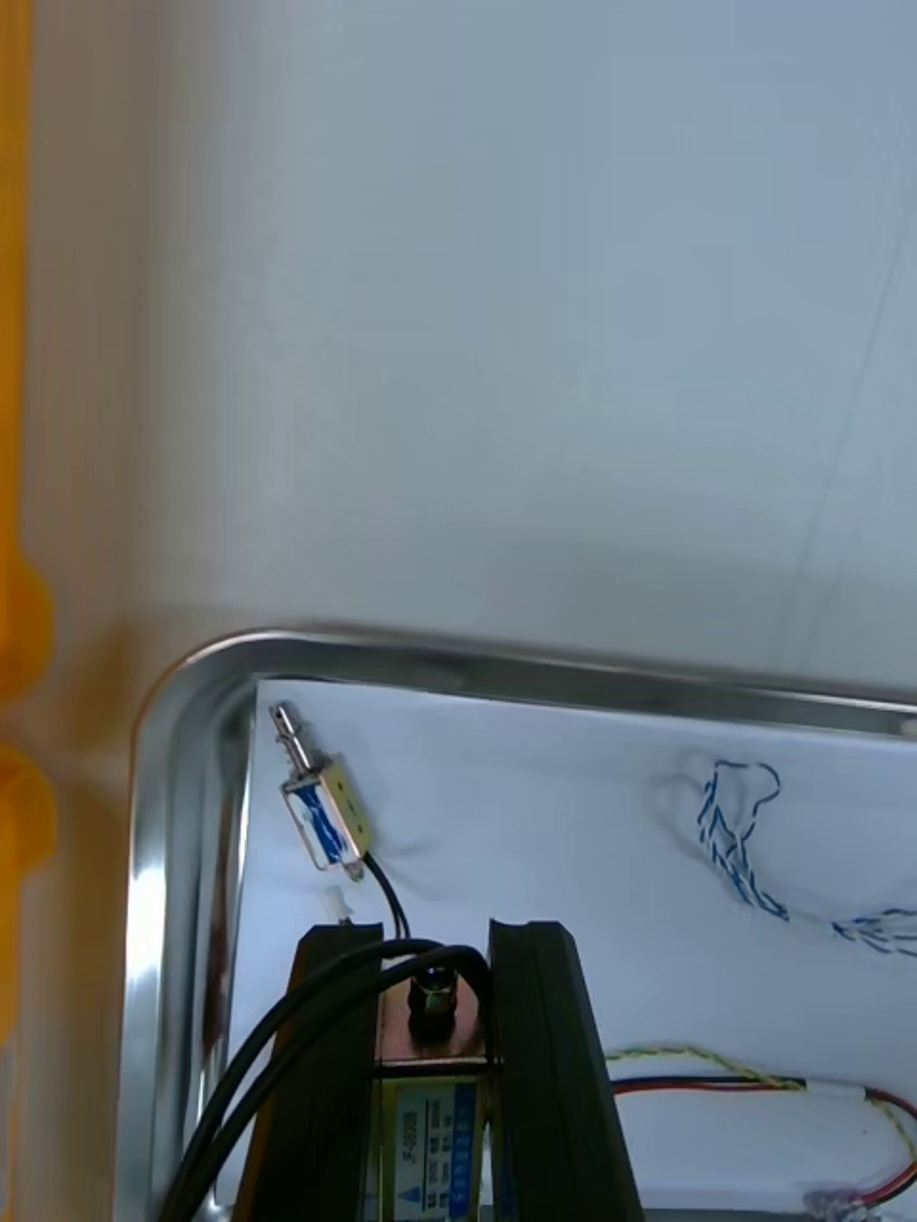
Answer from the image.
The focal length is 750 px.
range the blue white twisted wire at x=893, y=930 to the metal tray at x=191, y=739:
10 inches
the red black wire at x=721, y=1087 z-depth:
11 inches
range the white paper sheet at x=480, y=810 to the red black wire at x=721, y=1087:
6 inches
